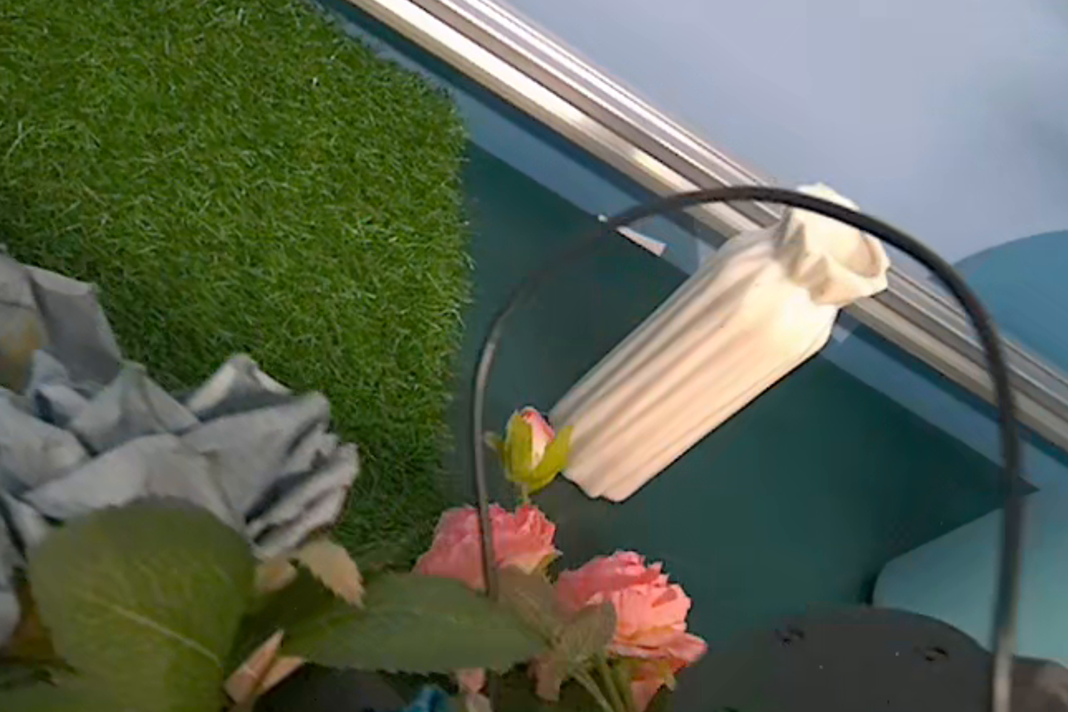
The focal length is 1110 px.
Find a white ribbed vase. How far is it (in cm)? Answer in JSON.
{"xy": [737, 328], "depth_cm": 45.8}
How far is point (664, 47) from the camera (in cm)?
60.9
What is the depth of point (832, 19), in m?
0.58
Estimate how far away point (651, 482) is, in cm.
57.1
